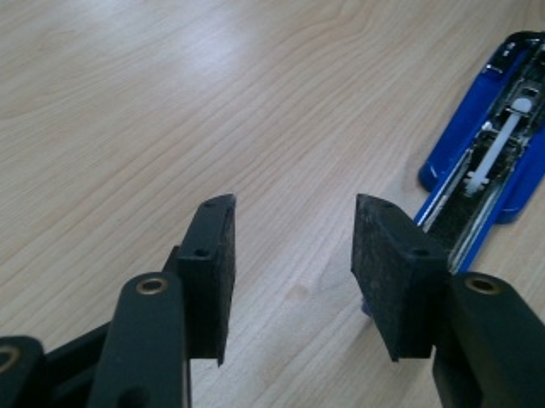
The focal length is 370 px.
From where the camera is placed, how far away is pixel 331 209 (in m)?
0.192

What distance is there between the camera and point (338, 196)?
0.644 ft

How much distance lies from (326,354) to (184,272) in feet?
0.338

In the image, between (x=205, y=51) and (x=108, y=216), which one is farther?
(x=205, y=51)

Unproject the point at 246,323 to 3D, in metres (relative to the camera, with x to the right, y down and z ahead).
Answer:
(-0.012, 0.053, 0.164)

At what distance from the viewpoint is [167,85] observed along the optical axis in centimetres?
25.0

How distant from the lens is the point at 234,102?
0.238 m

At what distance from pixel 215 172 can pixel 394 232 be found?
0.461 feet

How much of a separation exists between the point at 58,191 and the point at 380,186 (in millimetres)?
181

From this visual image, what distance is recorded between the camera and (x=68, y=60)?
0.272 meters

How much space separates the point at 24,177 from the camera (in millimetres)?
214

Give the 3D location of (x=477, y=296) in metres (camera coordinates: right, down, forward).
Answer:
(0.036, 0.017, 0.067)

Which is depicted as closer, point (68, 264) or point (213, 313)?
point (213, 313)

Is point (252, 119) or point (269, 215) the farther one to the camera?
point (252, 119)

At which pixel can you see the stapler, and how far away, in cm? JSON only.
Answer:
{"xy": [510, 128], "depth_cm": 17.3}

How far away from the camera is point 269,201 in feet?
0.646

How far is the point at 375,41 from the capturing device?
262mm

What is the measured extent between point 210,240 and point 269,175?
12.7 centimetres
